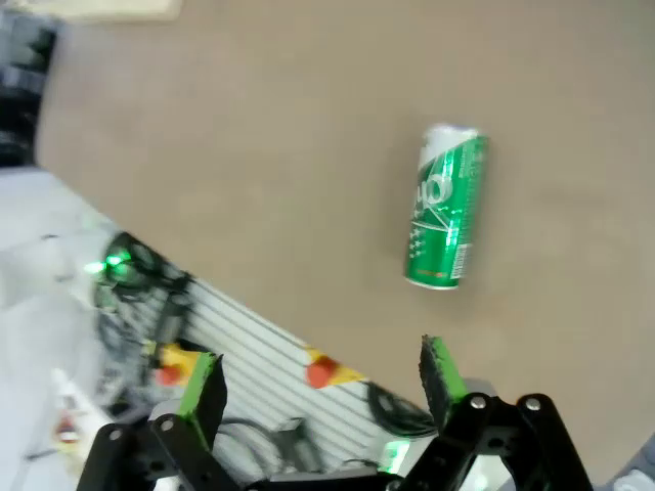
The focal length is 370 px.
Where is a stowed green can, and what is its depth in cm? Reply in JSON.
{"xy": [453, 148], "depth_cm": 26.8}
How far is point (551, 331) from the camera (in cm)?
30.3
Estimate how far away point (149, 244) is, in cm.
49.8
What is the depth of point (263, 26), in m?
0.37
